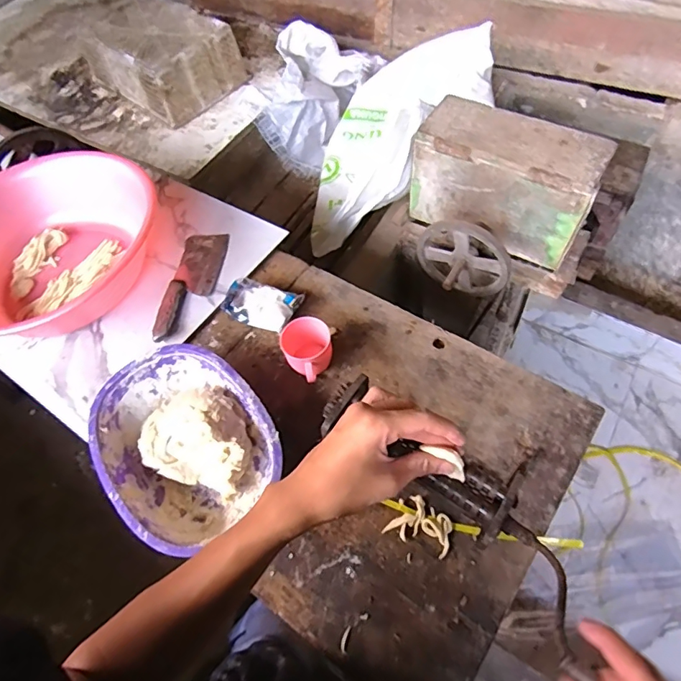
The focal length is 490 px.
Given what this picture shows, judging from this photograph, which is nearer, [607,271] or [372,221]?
[372,221]

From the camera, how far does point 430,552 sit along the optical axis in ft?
2.022

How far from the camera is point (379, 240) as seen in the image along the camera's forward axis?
1.221 meters

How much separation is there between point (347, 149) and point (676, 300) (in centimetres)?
134.2

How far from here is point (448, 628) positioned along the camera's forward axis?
1.880 feet

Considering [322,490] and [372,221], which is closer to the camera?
[322,490]

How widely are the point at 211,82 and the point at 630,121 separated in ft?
4.273

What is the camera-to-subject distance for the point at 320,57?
1604 millimetres

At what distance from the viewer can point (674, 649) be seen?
123.5 cm

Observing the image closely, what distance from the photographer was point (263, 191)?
64.12 inches

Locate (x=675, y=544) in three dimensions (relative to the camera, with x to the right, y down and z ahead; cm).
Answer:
(93.3, 56.7, 135.7)

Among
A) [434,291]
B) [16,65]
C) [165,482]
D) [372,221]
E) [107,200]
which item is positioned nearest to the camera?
[165,482]

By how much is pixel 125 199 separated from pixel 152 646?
34.81 inches

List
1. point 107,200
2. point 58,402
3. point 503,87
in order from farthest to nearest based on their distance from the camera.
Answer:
1. point 503,87
2. point 107,200
3. point 58,402

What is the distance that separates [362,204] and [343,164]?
0.238 metres

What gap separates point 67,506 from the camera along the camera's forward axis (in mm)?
1509

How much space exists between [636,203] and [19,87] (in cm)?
226.9

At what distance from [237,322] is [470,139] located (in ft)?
1.848

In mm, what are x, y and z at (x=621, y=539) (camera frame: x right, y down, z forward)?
(782, 555, 1359)

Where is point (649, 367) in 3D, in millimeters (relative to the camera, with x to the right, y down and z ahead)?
(1026, 89, 1617)

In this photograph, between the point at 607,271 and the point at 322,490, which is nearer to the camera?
the point at 322,490

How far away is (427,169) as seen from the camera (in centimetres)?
102.4

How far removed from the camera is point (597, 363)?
1645mm
